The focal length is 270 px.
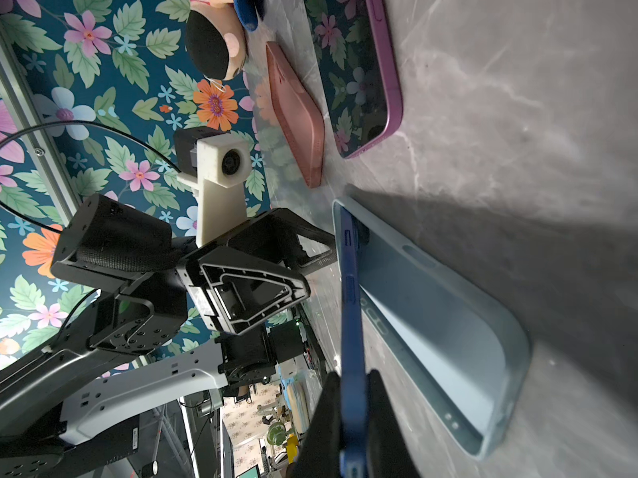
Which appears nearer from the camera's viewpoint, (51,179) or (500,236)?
(500,236)

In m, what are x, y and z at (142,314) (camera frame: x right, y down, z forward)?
(-0.154, 0.062, 0.260)

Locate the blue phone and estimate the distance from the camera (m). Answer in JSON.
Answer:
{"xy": [351, 315], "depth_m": 0.096}

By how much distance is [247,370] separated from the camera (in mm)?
469

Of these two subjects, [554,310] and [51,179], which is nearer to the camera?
[554,310]

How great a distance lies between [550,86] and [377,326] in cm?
14.6

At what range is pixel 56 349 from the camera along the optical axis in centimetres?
29.1

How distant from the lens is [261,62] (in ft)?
1.281

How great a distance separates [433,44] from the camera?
9.1 centimetres

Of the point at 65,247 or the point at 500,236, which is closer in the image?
the point at 500,236

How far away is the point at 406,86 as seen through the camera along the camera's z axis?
11.0cm

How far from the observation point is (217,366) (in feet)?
1.463

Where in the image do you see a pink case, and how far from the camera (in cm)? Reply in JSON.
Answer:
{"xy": [297, 120], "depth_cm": 27.3}

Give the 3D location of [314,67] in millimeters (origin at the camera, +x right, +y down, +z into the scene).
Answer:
(-2, -124, 205)

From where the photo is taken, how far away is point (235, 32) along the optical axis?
17.57 inches

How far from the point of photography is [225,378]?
0.449 meters

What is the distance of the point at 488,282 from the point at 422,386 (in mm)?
77

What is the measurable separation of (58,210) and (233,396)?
0.505 metres

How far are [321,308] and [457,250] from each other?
0.292 meters
